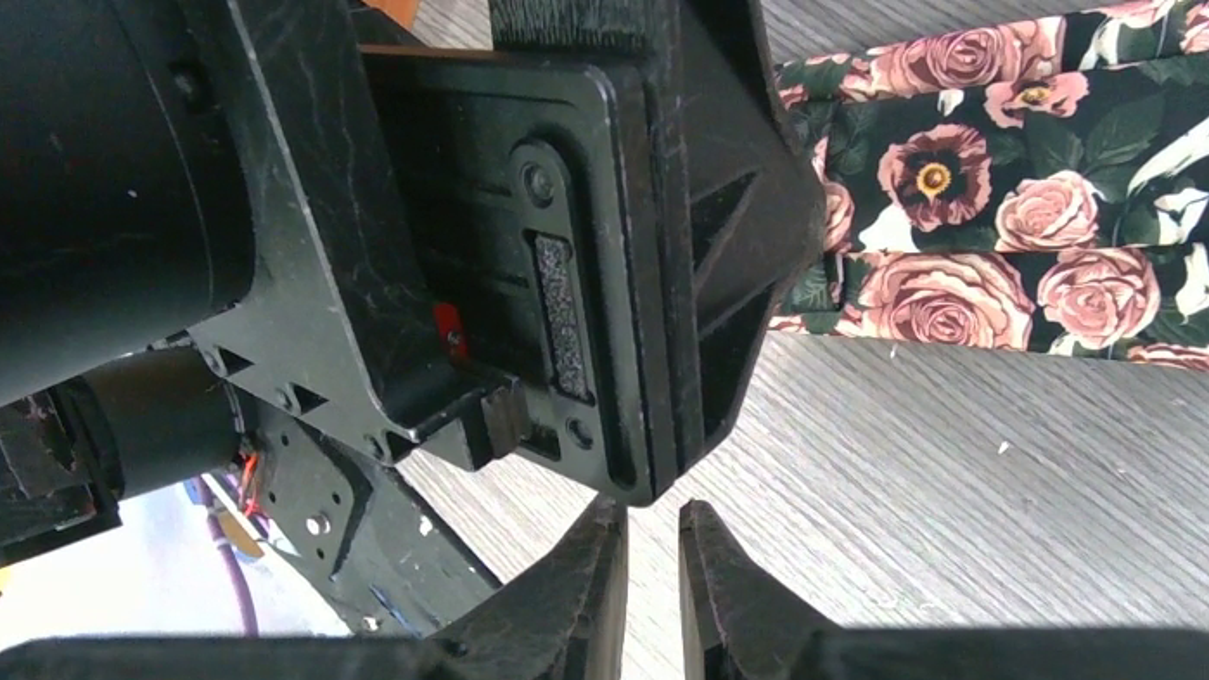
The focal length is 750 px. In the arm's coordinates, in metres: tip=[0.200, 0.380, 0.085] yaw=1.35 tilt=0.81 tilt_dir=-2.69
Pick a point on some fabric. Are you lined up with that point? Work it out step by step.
Fabric: at (1114, 173)
Where the gripper would land if lowered vertically: (799, 430)
Gap right in the picture ≈ 0.068 m
Gap up in the picture ≈ 0.066 m
Picture right, in the arm's axes = (cos(yaw), sin(yaw)) = (cos(1.35), sin(1.35)) = (0.219, 0.976)
Picture up, in the arm's axes = (-sin(yaw), cos(yaw)) = (-0.976, 0.219)
Move = gap right × picture right + gap up × picture up = 0.068 × (0.219, 0.976) + 0.066 × (-0.976, 0.219) = (-0.050, 0.081) m
Goal = tip + move = (0.200, 0.380) + (-0.050, 0.081) = (0.150, 0.461) m
Distance to move = √((-0.050)² + 0.081²) = 0.095 m
Lined up (within 0.02 m)? 0.095 ≥ 0.02, so no
